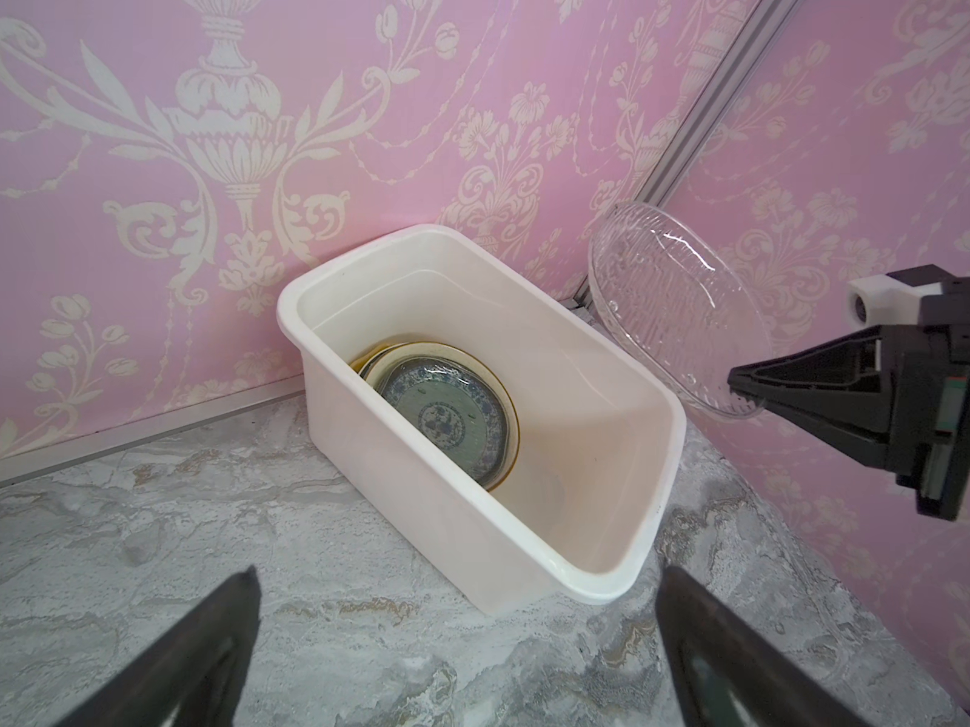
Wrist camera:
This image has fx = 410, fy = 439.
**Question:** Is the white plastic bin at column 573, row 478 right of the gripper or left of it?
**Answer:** right

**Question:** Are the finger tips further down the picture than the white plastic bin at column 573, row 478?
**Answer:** yes

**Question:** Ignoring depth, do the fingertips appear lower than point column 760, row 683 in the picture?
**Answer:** no

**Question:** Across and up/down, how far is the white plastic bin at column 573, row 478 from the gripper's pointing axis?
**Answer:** right by 0.141 metres / down by 0.248 metres

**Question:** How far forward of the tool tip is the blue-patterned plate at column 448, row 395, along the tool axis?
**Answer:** 0.340 metres

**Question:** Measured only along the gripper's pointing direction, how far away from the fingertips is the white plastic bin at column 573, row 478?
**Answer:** 0.307 metres

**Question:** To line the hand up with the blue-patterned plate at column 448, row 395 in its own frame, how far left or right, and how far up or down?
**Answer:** left by 0.006 metres / down by 0.159 metres

